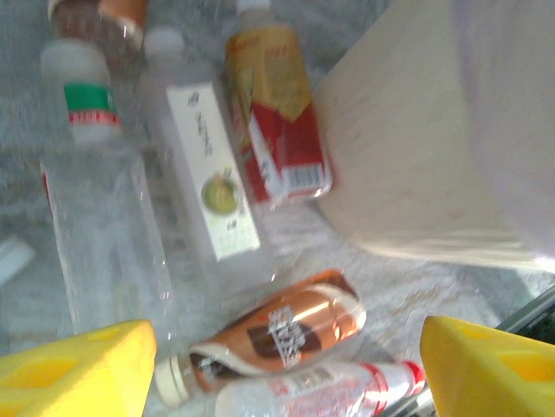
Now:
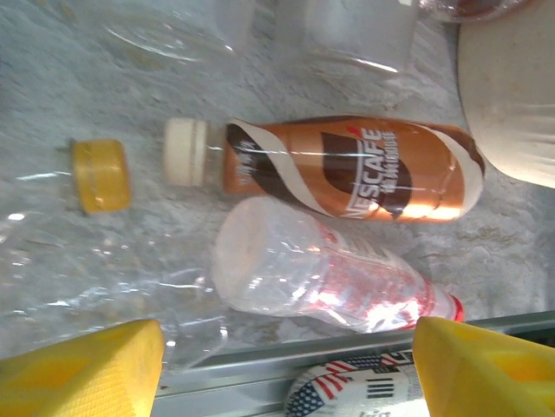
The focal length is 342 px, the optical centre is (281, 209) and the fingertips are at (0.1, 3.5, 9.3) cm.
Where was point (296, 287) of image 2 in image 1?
out of view
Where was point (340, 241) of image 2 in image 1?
[290, 389]
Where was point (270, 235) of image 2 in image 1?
[241, 415]
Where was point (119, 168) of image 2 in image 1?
out of view
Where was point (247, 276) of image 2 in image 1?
out of view
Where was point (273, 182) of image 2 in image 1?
[231, 374]
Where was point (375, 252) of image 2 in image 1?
[322, 377]
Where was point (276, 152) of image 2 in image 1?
[224, 355]
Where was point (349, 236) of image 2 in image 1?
[299, 374]
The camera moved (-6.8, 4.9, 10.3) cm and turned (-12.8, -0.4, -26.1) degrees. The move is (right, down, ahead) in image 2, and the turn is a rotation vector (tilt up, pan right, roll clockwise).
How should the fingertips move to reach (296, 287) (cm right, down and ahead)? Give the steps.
Same point in image 1: out of view, so can't triangulate
Depth ≈ 15.8 cm
Right of the camera = (x - centre x) · depth / focal length = (296 - 281) · 15.8 / 342 = 0.7 cm
Down from the camera = (y - centre y) · depth / focal length = (287 - 209) · 15.8 / 342 = 3.6 cm
From the fingertips = (right, down, depth) - fingertips = (0.7, 3.6, 15.8) - (0.1, 3.5, 9.3) = (0.6, 0.1, 6.5) cm
Would the fingertips close on that exact spot? no
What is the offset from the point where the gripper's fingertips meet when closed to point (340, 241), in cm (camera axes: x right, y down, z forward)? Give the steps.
Same point in image 1: (290, 389)
Lens distortion: small
Without the rotation = (290, 389) rotated by (12.8, 0.4, 26.1) degrees = (234, 290)
Disparity in x = 234 - 340 = -106 px
Pixels from centre = 234 - 281 = -47 px
Depth = (focal length · move right - pixels from centre · move ahead) / disparity = (342 · (-6.8) - (-47) · 10.3) / (-106) = (-2325.6 - (-484.1)) / (-106) = -1841.5 / (-106) = 17.4 cm
Right of the camera = (x - centre x) · depth / focal length = (340 - 281) · 17.4 / 342 = 3.0 cm
Down from the camera = (y - centre y) · depth / focal length = (241 - 209) · 17.4 / 342 = 1.6 cm
From the fingertips = (right, down, depth) - fingertips = (3.0, 1.6, 17.4) - (0.1, 3.5, 9.3) = (2.9, -1.9, 8.1) cm
Would the fingertips close on that exact spot? no
